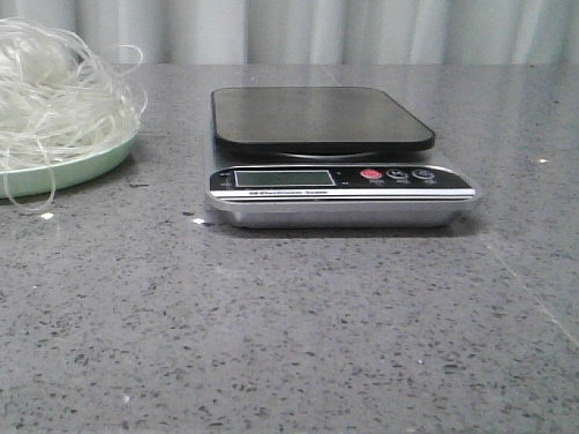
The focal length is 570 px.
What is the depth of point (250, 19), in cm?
80.5
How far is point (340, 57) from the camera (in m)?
0.803
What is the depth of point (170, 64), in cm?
83.8
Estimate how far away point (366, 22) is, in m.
0.800
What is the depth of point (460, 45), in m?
0.813
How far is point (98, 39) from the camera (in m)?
0.815
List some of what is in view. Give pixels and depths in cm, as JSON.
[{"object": "white translucent vermicelli bundle", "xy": [1, 95], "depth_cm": 34.3}, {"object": "white pleated curtain", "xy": [185, 0], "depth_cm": 80.4}, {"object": "silver black kitchen scale", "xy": [296, 157], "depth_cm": 34.7}]
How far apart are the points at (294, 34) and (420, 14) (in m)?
0.169
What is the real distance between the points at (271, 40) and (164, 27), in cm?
15.7
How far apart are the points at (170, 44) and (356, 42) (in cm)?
26.8
